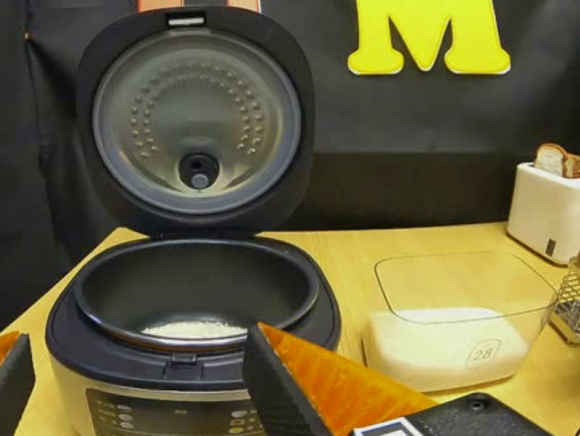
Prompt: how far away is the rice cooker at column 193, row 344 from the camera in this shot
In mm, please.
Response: Maybe 238 mm.

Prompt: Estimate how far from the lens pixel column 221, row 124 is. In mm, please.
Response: Its depth is about 372 mm.

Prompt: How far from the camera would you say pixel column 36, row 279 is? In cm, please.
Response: 87.9 cm from the camera.

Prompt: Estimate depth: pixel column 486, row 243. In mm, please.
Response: Roughly 766 mm from the viewpoint.

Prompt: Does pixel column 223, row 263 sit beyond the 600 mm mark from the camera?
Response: no

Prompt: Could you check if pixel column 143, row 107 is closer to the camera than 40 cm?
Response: yes

